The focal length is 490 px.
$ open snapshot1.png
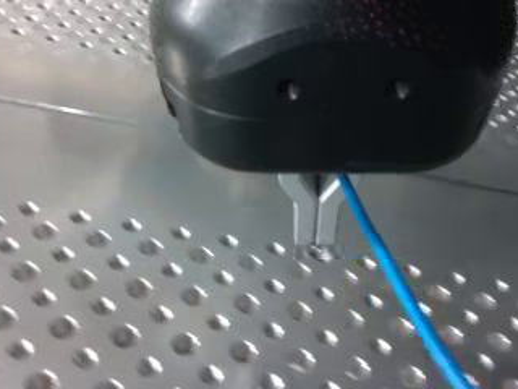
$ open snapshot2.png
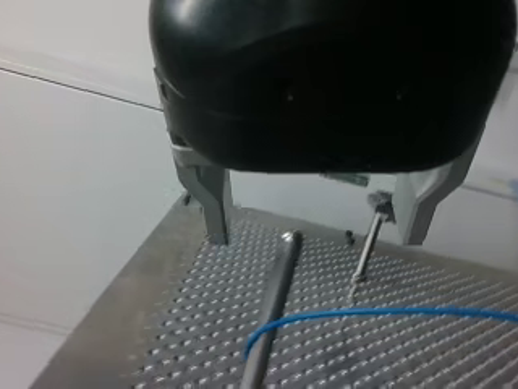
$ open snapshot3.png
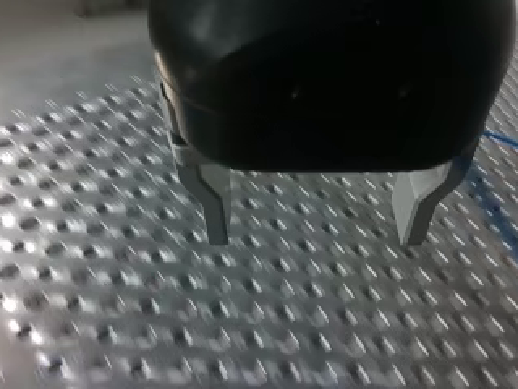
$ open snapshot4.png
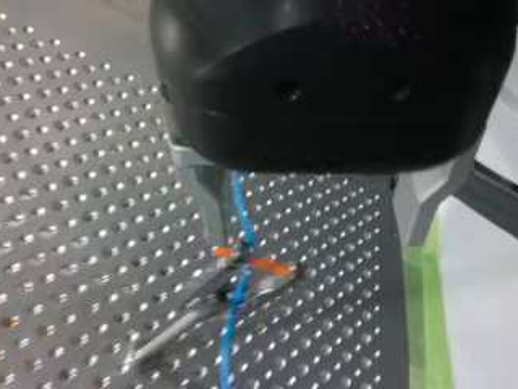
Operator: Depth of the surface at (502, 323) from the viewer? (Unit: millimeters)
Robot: 505
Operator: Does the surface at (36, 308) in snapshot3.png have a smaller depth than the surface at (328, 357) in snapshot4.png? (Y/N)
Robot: Y
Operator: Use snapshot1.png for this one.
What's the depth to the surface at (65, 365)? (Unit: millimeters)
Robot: 156
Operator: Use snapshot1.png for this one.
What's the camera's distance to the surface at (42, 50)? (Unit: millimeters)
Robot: 293
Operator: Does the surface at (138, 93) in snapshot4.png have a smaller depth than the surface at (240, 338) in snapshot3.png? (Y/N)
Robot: N
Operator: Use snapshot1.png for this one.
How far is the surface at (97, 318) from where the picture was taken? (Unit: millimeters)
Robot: 170
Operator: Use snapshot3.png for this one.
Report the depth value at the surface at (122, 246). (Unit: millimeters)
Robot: 223
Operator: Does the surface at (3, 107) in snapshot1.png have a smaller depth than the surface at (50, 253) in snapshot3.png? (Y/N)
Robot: N
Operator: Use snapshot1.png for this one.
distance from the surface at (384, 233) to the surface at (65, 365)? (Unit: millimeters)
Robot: 142
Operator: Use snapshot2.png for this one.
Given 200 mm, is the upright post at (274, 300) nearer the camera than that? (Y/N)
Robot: N
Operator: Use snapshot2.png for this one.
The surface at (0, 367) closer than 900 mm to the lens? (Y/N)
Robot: N
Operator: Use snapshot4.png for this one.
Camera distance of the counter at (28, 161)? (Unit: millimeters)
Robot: 337
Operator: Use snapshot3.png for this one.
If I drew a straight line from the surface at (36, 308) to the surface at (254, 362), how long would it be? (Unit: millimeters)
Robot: 87
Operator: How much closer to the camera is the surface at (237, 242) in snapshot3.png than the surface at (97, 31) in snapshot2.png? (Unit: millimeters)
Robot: 867
